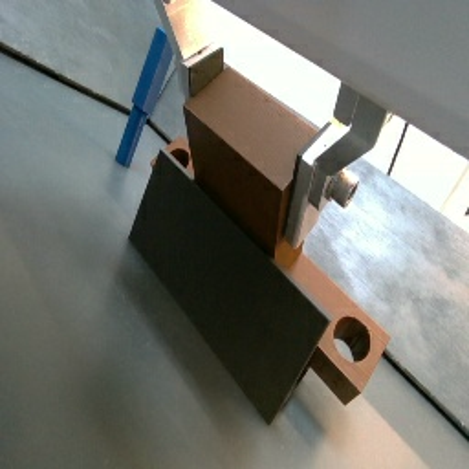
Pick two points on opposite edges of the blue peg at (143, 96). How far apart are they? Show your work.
True size ~ 2.1 cm
Edges: (134, 94), (156, 101)
Size in pixels = sqrt((156 - 134)**2 + (101 - 94)**2) = 23 px
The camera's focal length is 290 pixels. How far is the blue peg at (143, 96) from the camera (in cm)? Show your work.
Depth = focal length * true size / size in pixels = 290 * 2.1 / 23 = 26.5 cm
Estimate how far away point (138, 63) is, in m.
0.48
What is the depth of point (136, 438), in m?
0.09
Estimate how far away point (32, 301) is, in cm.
10.9
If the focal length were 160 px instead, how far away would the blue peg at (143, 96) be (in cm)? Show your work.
Depth = focal length * true size / size in pixels = 160 * 2.1 / 23 = 14.6 cm
